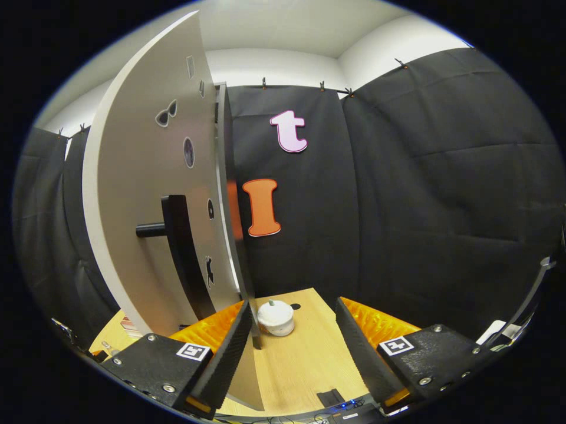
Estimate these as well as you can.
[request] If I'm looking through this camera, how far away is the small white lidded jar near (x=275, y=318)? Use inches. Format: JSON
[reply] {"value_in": 22.2}
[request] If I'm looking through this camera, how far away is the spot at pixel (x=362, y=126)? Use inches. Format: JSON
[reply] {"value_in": 36.3}
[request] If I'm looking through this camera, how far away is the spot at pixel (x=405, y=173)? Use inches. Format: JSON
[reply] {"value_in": 28.6}
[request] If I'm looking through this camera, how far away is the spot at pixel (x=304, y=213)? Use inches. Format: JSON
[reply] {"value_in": 40.5}
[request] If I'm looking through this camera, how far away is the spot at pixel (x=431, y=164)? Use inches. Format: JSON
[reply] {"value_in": 23.0}
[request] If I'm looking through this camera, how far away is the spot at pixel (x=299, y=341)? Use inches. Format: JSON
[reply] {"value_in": 21.5}
